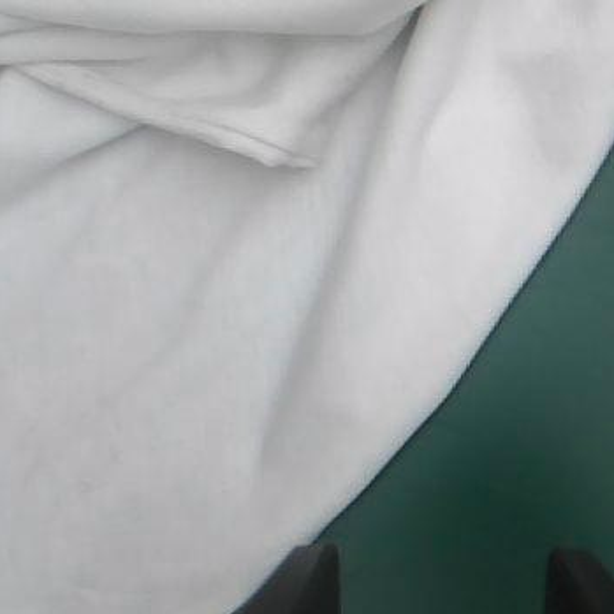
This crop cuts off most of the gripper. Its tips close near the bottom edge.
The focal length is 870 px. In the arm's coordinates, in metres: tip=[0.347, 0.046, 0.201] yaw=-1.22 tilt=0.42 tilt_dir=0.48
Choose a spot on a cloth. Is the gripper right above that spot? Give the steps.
Cloth: at (196, 247)
Going straight down, the gripper lands at: (459, 521)
Error right in the image ≈ -0.077 m
Error up in the image ≈ 0.076 m
Image right, in the arm's axes = (cos(yaw), sin(yaw)) = (cos(-1.22), sin(-1.22)) = (0.344, -0.939)
Image up, in the arm's axes = (-sin(yaw), cos(yaw)) = (0.939, 0.344)
Move = error right · image right + error up · image up = -0.077 · (0.344, -0.939) + 0.076 · (0.939, 0.344) = (0.045, 0.098) m
New position = tip + move = (0.347, 0.046) + (0.045, 0.098) = (0.392, 0.144) m
Length of the move = √(0.045² + 0.098²) = 0.108 m
Lined up (within 0.02 m)? 0.108 ≥ 0.02, so no
